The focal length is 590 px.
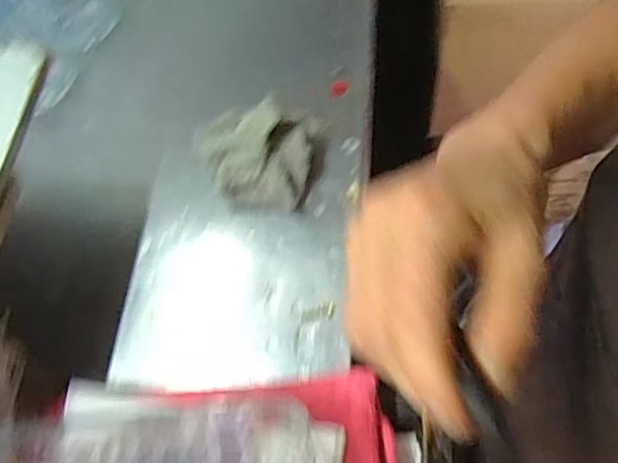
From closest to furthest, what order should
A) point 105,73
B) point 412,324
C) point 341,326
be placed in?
point 412,324
point 341,326
point 105,73

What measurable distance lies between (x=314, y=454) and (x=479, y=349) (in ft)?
0.426

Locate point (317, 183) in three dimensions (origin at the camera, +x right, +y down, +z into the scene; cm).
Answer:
(0.6, -3.6, 43.4)

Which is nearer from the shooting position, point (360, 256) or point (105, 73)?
point (360, 256)

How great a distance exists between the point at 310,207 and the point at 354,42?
378 millimetres

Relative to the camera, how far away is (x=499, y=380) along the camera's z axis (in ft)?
0.675

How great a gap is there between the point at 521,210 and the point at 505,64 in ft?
1.624

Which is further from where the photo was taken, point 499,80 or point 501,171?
point 499,80

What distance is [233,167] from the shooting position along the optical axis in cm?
43.0

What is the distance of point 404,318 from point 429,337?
0.40 inches

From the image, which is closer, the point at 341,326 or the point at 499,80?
the point at 341,326

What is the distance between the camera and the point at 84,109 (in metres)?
0.488

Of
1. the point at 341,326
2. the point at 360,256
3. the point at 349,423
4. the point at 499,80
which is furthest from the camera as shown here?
the point at 499,80

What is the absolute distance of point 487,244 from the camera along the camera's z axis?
222 mm

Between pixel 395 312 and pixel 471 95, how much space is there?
0.556 metres

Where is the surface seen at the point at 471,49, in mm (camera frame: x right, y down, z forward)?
(177, -199, 643)

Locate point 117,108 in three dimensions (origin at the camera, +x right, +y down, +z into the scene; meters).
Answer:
(-0.162, -0.104, 0.488)

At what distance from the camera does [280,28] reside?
0.697 metres

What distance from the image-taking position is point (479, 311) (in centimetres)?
21.4

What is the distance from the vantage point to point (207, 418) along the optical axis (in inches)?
12.13

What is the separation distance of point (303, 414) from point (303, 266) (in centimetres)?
11.6

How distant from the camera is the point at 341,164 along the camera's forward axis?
444 millimetres

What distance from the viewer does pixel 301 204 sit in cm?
43.1
